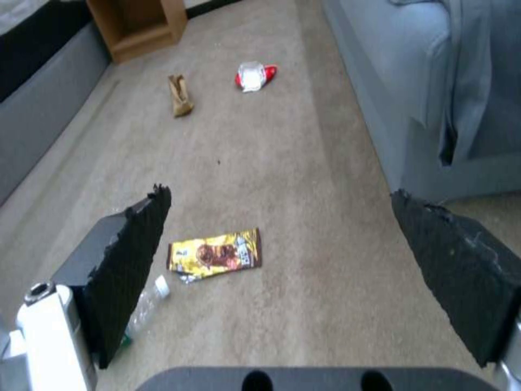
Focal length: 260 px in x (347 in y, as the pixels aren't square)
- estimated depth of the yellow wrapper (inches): 22.8
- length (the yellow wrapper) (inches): 8.3
